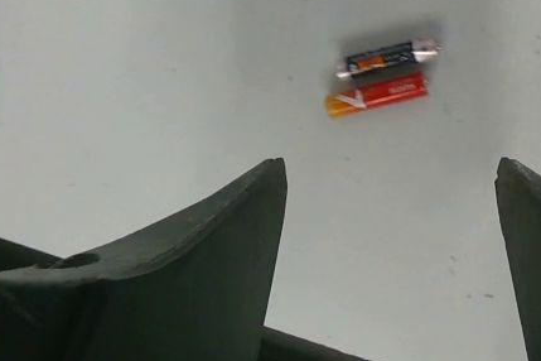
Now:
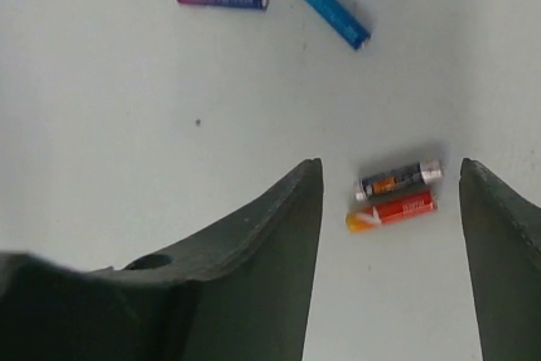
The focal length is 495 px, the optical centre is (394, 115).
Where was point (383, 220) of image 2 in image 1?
[368, 104]
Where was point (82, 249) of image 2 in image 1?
[25, 126]
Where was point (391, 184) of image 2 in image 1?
[379, 64]
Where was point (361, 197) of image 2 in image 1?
[343, 77]
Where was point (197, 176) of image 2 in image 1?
[157, 47]
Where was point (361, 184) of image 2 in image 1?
[344, 63]
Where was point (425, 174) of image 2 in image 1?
[418, 54]
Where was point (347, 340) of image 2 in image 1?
[319, 235]
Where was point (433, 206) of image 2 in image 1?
[424, 91]
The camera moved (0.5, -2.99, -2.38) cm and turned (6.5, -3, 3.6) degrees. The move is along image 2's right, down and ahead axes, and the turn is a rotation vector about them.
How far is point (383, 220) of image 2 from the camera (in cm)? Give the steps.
In image 1: (368, 104)
Lens distortion: small
With the camera's turn undone = (368, 104) rotated by (-6.5, 3, -3.6) degrees = (395, 161)
Disparity in y = 161 - 220 = -59 px
Pixels from centre = 161 - 115 = 46 px
Depth = (focal length × move down - pixels from centre × move ahead) / disparity = (495 × (-2.99) - 46 × (-2.38)) / (-59) = (-1480.05 - (-109.48)) / (-59) = -1370.57 / (-59) = 23.2 cm
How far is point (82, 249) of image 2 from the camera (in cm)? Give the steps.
In image 1: (25, 126)
Lens distortion: too large to triangulate
Estimated depth ≈ 27.0 cm
